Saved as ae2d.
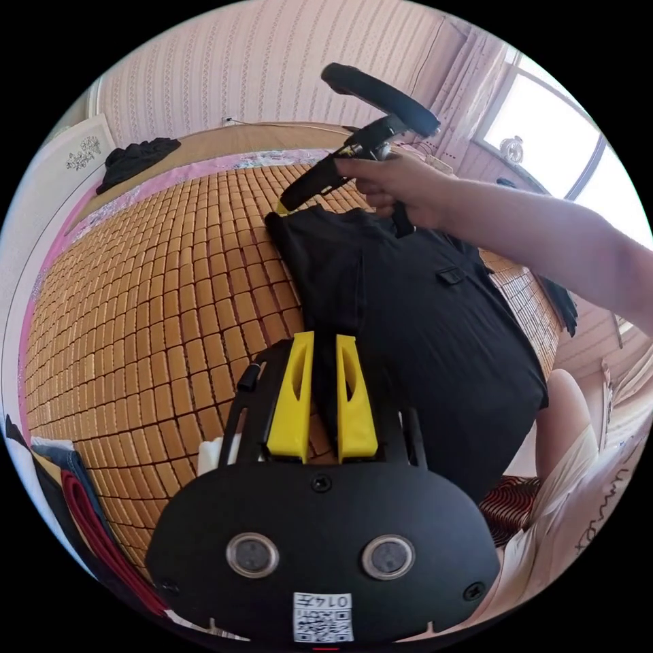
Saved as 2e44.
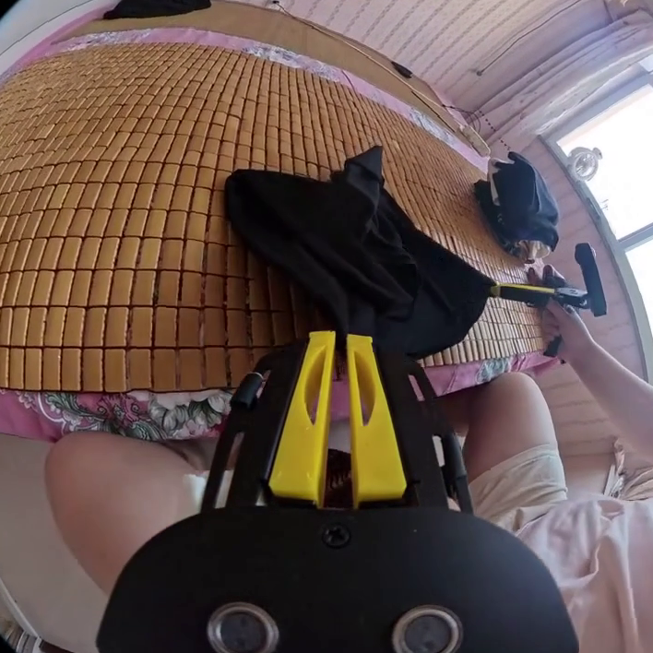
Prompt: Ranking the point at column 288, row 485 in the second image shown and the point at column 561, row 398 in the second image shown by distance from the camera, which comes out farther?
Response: the point at column 561, row 398 in the second image shown

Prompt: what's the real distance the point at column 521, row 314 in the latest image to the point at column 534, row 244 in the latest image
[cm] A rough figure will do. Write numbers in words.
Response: twenty-seven centimetres

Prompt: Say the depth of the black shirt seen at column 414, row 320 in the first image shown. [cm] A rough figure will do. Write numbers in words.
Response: twenty-seven centimetres

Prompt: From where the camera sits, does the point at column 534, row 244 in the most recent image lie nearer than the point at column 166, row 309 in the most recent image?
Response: no

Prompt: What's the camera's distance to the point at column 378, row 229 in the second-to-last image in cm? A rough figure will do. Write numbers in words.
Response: thirty-four centimetres

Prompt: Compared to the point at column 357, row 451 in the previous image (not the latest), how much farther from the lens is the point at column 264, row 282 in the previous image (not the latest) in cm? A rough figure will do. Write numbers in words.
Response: nineteen centimetres

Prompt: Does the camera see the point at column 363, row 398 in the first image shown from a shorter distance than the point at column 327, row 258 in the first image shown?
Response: yes

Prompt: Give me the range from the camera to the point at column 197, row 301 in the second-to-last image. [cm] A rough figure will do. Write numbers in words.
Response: twenty-two centimetres

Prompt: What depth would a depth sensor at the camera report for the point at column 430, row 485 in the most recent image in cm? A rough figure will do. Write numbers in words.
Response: six centimetres

